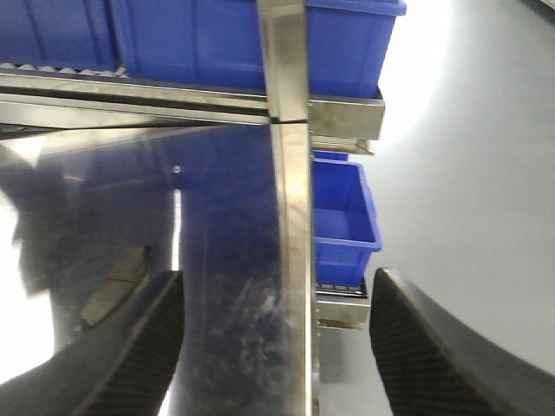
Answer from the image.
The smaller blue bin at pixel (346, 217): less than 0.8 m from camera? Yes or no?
no

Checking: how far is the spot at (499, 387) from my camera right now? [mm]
64

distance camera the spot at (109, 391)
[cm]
7.0

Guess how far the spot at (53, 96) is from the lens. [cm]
71.9

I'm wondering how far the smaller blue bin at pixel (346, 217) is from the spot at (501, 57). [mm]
1958

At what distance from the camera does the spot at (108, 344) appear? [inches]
3.1

